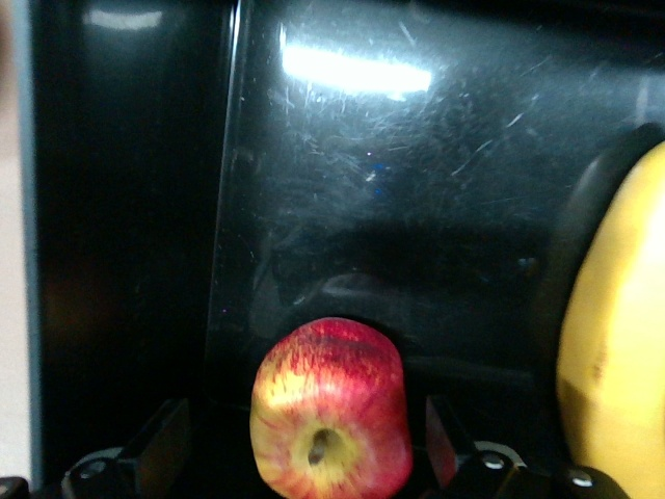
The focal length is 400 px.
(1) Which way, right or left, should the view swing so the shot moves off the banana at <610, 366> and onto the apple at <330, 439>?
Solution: Left
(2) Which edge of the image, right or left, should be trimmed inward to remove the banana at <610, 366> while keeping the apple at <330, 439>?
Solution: Right
